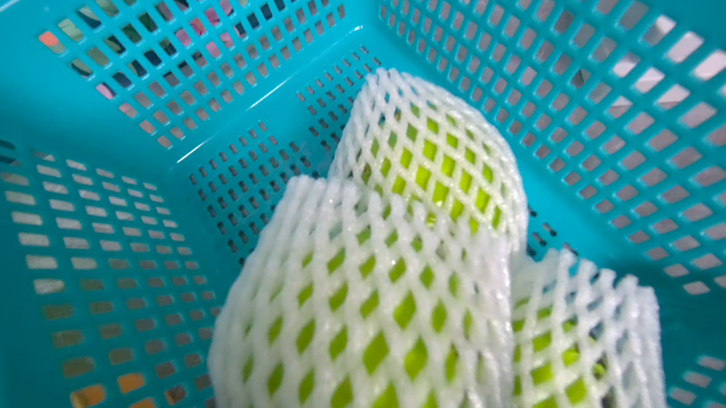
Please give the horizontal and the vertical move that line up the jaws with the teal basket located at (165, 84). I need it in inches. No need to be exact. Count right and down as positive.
[-5, -3]
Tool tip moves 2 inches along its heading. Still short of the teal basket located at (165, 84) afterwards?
yes
